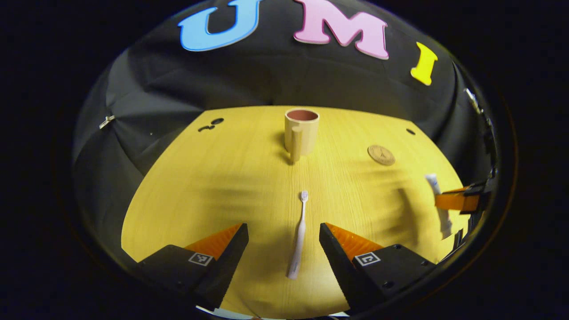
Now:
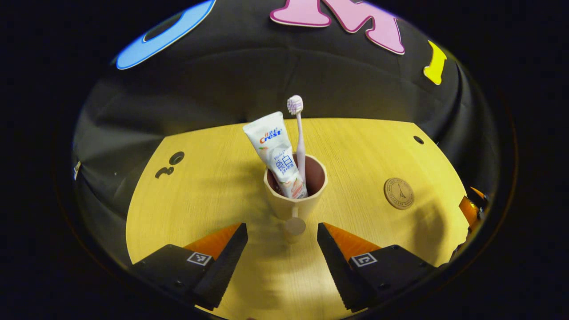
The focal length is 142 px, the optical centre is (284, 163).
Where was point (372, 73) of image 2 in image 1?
[362, 75]
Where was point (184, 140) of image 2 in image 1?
[222, 113]
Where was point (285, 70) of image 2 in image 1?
[302, 71]
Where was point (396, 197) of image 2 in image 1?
[377, 155]
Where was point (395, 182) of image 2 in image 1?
[377, 147]
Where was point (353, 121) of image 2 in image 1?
[352, 113]
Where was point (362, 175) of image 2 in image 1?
[350, 140]
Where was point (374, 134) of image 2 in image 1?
[368, 121]
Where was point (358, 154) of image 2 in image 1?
[350, 130]
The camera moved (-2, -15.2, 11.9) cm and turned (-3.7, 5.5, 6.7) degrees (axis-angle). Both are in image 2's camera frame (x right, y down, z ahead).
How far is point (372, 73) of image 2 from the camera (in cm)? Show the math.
Match in image 1: (362, 75)
Lens distortion: too large to triangulate
Depth ≈ 23.4 cm
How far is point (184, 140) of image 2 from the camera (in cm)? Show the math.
Match in image 1: (222, 113)
Lens distortion: too large to triangulate
Depth ≈ 37.3 cm
